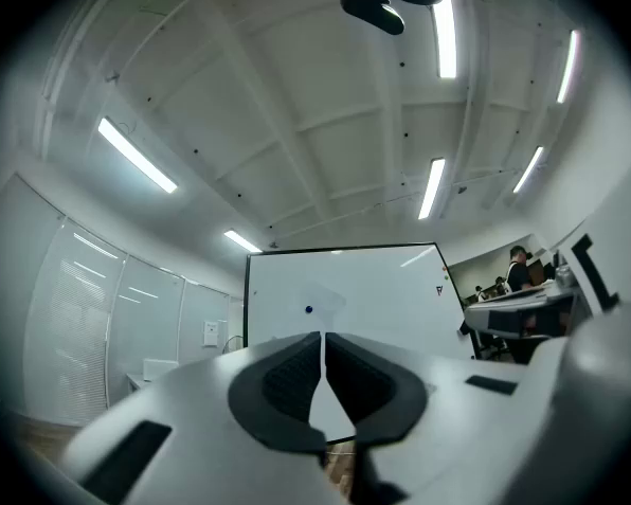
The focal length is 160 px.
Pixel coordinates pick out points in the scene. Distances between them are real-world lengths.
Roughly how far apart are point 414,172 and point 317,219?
2.486 m

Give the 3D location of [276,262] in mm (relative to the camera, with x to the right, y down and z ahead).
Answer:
(-203, 50, 828)

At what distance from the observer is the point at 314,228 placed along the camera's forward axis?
4.147 m

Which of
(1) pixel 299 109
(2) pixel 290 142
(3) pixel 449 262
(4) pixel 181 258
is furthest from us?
(3) pixel 449 262

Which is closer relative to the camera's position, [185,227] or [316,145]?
[316,145]

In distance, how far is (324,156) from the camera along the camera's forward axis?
2.555 meters

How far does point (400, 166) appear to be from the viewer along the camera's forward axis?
100.30 inches

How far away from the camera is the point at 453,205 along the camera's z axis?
3278 millimetres

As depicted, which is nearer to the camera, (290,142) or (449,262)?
(290,142)

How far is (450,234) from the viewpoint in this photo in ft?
12.381

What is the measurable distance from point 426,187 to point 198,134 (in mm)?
3548

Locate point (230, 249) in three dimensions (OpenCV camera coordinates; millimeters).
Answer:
(-2278, -87, 4011)

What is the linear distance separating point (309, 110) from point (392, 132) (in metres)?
1.312

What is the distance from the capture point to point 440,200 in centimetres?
322.1

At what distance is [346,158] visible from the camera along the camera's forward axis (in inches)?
102.97

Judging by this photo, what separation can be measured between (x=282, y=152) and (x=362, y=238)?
3.249m

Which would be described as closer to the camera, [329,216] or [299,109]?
[299,109]

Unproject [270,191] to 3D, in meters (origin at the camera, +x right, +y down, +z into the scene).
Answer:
(-0.904, -1.228, 3.035)

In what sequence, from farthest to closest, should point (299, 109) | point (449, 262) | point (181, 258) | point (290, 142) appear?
point (449, 262)
point (181, 258)
point (290, 142)
point (299, 109)

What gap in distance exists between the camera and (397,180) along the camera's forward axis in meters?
2.836

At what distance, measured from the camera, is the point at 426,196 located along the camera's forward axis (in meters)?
2.149

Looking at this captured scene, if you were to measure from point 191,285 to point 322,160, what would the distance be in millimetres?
3476

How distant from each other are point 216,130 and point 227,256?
2990 mm
